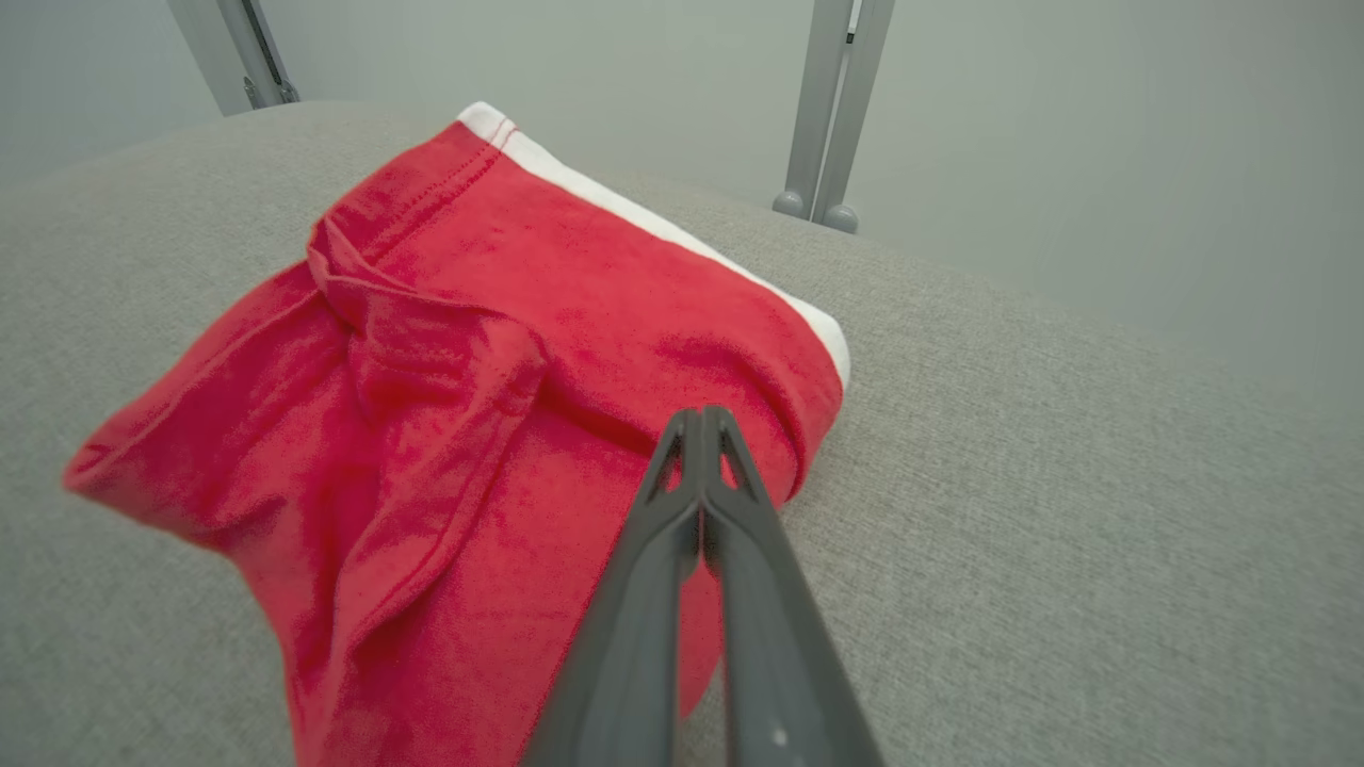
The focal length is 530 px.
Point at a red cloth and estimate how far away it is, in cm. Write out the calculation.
Pixel: (390, 438)
Opposite edges: (273, 626), (684, 235)
Apparent size = sqrt((684 - 273)^2 + (626 - 235)^2) = 567 px
Actual size ≈ 14.3 cm
Depth = focal length * actual size / apparent size = 530 * 14.3 / 567 = 13.4 cm
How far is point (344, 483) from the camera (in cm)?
11.9
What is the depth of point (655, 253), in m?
0.158
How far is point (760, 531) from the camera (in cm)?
7.5
